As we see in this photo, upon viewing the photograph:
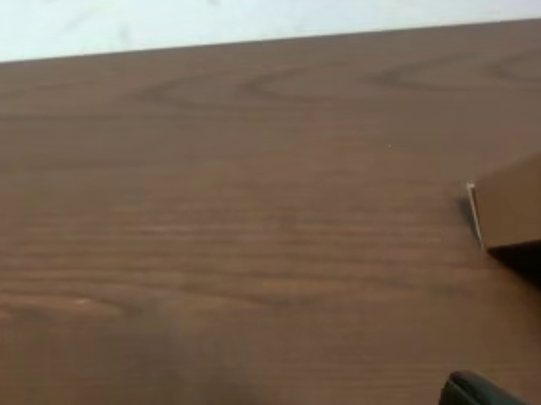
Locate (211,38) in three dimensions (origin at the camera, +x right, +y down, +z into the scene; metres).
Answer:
(-0.058, -0.159, 0.579)

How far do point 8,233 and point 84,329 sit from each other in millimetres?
103

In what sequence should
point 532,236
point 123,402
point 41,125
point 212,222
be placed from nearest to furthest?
point 123,402 → point 532,236 → point 212,222 → point 41,125

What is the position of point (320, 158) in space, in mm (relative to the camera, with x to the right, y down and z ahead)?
(33, -30, 434)

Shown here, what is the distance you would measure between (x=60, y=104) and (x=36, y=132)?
0.045 metres

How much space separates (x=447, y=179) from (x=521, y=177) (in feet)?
0.338

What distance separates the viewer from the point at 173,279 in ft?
1.102

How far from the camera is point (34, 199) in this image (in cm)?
39.1

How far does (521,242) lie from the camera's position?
32.3 centimetres

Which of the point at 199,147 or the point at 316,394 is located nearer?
the point at 316,394

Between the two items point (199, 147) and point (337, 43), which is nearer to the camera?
point (199, 147)

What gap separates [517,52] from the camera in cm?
56.5

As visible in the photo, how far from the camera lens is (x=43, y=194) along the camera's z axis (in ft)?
1.303

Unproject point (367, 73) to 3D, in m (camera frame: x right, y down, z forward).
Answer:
(0.079, -0.111, 0.539)

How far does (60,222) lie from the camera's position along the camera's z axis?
0.373 m

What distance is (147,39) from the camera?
0.571 m

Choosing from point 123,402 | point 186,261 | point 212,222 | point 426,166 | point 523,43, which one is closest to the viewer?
point 123,402

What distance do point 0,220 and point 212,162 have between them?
0.152 m

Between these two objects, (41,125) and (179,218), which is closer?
(179,218)

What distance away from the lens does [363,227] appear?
0.378 metres

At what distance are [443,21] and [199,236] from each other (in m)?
0.366

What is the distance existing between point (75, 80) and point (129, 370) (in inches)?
13.29

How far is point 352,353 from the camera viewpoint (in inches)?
11.90
